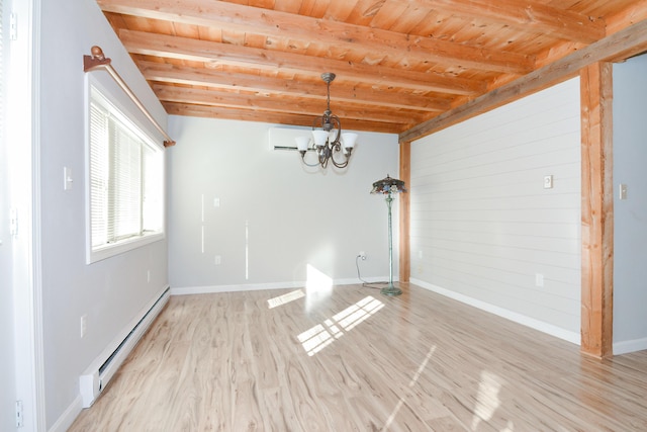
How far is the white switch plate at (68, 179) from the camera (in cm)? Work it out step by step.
Edge pixels: (67, 166), (68, 190)
Physical span: about 12.1 cm
Apparent span = sqrt((68 - 67)^2 + (190 - 166)^2) = 24 px
Focal length: about 330 px
Depth = focal length * physical span / apparent span = 330 * 12.1 / 24 = 166.4 cm
